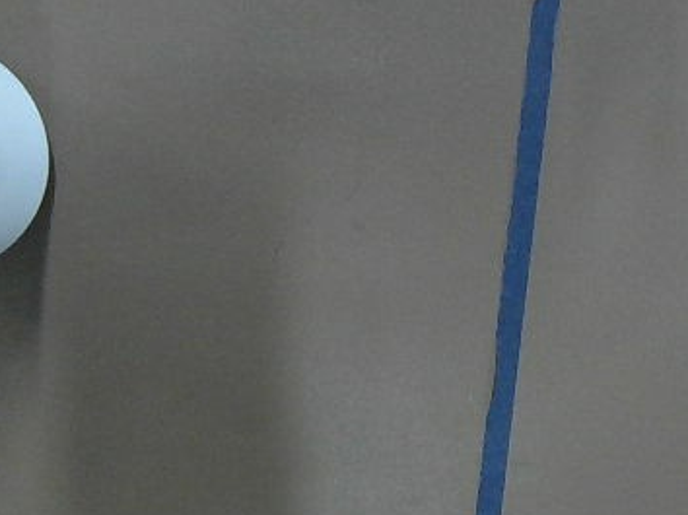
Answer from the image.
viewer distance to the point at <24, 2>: 13.6 inches
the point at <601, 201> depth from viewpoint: 13.4 inches
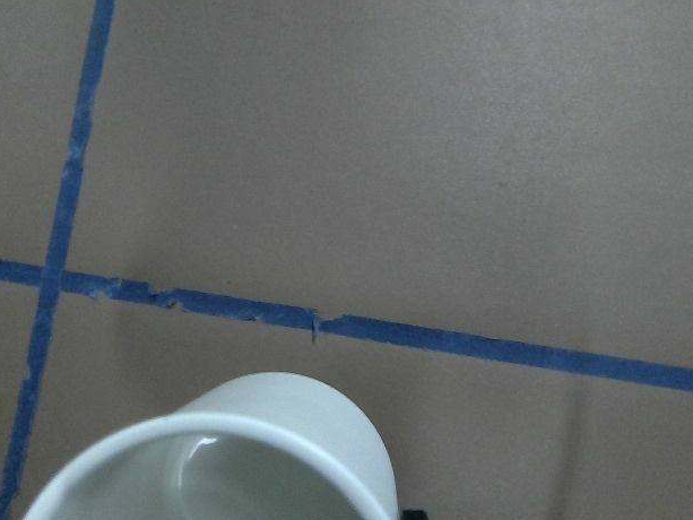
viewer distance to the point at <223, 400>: 7.5 inches
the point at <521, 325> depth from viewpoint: 9.0 inches
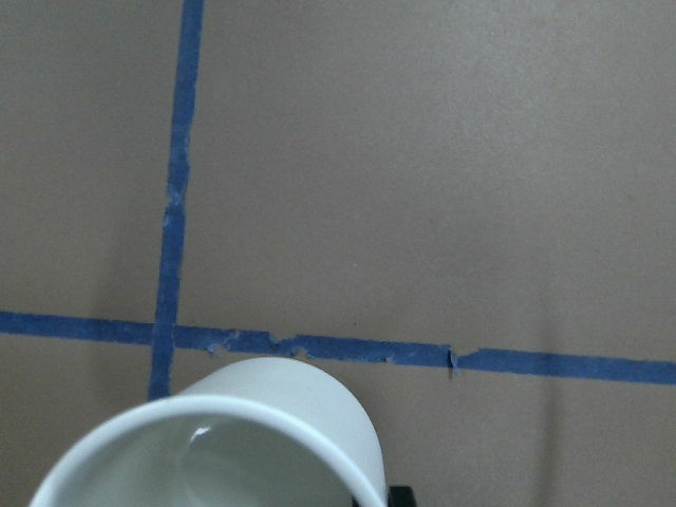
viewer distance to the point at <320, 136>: 8.6 inches
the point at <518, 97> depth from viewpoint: 8.5 inches
